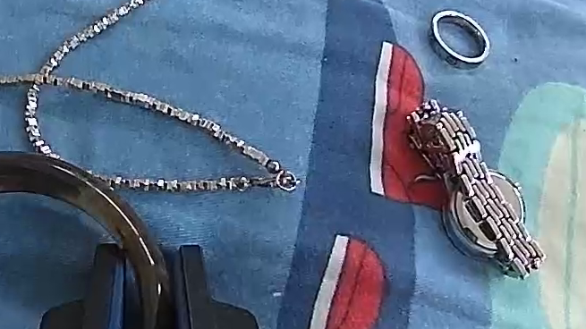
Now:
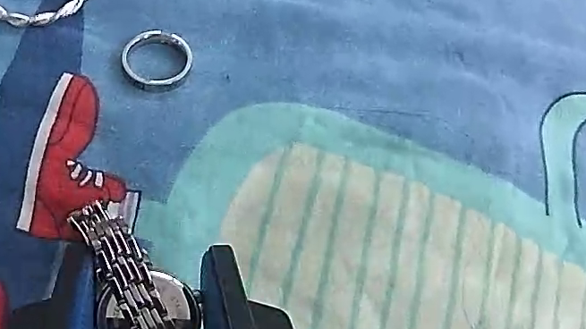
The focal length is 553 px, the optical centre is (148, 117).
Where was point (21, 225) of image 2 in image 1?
[375, 189]
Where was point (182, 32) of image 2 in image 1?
[471, 15]
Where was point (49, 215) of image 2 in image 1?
[398, 179]
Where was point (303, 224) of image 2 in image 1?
out of view
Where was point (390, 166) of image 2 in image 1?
out of view
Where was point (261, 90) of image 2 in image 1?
[545, 73]
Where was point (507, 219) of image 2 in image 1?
out of view
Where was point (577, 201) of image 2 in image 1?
out of view
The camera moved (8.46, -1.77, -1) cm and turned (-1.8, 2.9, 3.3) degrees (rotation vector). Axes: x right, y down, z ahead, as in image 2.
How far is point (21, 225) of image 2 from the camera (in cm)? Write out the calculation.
Same point in image 1: (375, 189)
Lens distortion: too large to triangulate
Depth by eye ≈ 14.0 cm
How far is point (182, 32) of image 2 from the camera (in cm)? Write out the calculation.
Same point in image 1: (471, 15)
Lens distortion: too large to triangulate
Depth by eye ≈ 17.2 cm
